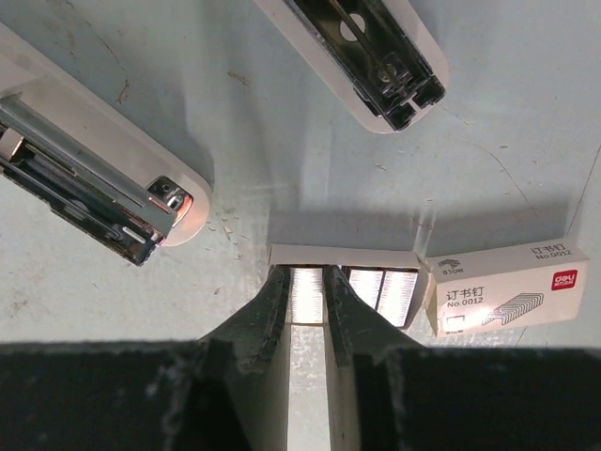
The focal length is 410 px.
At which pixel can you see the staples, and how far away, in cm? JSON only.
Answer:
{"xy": [306, 299], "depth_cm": 15.1}

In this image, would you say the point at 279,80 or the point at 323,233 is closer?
the point at 279,80

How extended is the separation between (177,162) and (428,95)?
0.259 feet

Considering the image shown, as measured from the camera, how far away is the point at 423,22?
11.4 cm

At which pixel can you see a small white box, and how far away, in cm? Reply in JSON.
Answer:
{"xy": [509, 287], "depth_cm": 14.2}

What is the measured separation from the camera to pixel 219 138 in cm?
13.1

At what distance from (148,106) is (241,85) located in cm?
3.0

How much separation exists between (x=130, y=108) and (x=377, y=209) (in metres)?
0.09

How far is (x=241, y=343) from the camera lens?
0.08 meters

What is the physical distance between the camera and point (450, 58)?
118 millimetres

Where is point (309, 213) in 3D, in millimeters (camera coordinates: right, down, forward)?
(3, -4, 146)

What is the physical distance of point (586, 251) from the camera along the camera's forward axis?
15.5 cm

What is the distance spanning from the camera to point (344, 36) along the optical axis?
0.293 feet

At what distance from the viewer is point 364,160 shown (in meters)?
0.14

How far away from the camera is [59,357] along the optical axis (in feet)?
0.11

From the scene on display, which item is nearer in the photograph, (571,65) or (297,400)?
(571,65)

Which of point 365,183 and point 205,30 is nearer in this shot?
point 205,30

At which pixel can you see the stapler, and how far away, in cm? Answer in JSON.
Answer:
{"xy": [68, 150], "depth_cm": 10.7}

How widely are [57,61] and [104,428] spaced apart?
122 millimetres

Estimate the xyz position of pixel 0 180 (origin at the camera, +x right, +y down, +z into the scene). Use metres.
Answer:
(-0.102, -0.015, 0.139)
